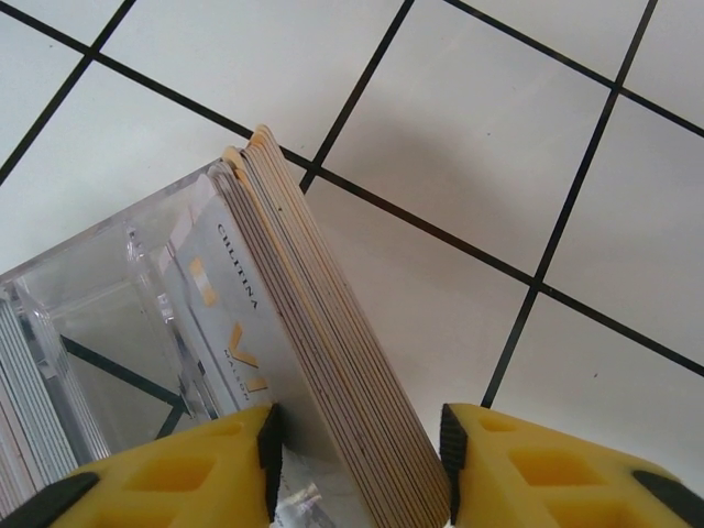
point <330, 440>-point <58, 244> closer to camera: Point <330, 440>
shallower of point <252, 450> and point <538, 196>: Point <252, 450>
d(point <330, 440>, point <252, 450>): 16 mm
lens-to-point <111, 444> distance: 148 mm
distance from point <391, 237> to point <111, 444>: 124 mm
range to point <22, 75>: 167 mm
